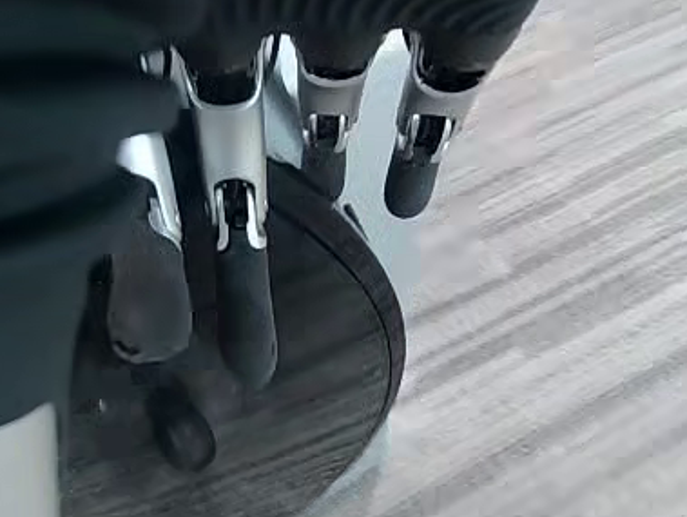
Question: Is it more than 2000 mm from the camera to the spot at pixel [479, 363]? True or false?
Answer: false

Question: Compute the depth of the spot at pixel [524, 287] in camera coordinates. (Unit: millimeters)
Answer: From where the picture was taken, the spot at pixel [524, 287] is about 759 mm away.

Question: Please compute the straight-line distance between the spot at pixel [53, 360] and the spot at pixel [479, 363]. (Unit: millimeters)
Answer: The Euclidean distance from the spot at pixel [53, 360] to the spot at pixel [479, 363] measures 667 mm.

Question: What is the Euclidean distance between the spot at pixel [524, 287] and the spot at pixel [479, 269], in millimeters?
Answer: Going straight from the spot at pixel [524, 287] to the spot at pixel [479, 269] covers 60 mm.

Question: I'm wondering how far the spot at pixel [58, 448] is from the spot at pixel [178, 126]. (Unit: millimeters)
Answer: The direct distance between the spot at pixel [178, 126] and the spot at pixel [58, 448] works out to 106 mm.

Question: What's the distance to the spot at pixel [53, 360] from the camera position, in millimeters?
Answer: The spot at pixel [53, 360] has a depth from the camera of 61 mm.

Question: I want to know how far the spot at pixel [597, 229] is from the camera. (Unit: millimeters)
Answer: The distance from the camera to the spot at pixel [597, 229] is 819 mm.

